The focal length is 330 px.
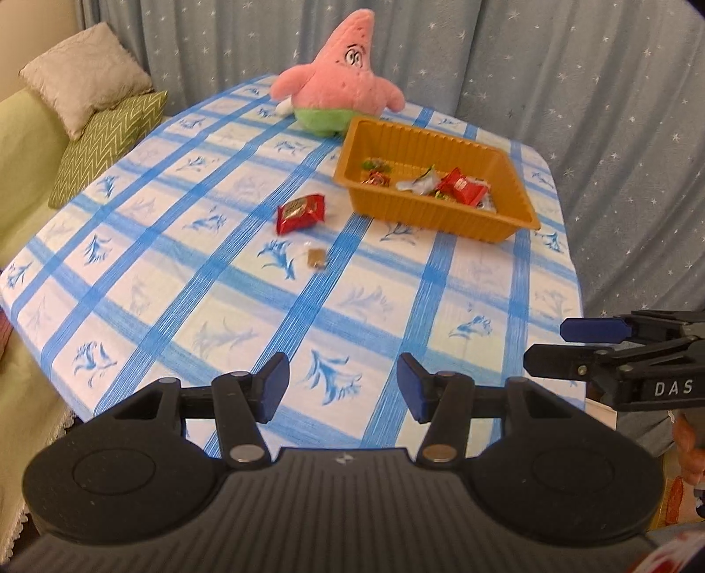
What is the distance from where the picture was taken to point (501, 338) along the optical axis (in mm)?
341

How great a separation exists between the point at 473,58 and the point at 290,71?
503 millimetres

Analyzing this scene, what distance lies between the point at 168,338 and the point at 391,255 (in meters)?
0.274

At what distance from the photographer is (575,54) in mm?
497

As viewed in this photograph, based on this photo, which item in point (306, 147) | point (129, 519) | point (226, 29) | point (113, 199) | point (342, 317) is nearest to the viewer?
point (129, 519)

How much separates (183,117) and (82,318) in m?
0.500

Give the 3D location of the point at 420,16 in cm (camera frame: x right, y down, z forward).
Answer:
(18.1, -62.2, 57.8)

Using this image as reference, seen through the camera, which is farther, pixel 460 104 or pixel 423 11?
pixel 460 104

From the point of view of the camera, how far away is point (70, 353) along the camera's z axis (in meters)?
0.264

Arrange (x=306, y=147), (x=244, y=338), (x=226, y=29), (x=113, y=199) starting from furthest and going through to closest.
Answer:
(x=226, y=29) → (x=306, y=147) → (x=113, y=199) → (x=244, y=338)

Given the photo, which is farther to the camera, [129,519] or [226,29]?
[226,29]

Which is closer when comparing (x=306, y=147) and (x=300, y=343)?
(x=300, y=343)

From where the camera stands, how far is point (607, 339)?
0.567 feet

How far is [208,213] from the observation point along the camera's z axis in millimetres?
417

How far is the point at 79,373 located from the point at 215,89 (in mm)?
1026

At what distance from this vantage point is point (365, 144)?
1.692 ft

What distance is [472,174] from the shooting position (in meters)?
0.526

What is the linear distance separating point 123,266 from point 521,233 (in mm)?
570

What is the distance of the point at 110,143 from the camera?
0.763m

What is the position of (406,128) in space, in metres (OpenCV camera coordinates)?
(0.104, -0.249, 0.497)

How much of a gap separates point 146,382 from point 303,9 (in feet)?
3.002

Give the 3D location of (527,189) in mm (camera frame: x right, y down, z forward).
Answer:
(357, -175, 552)

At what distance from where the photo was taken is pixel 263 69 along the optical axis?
33.29 inches
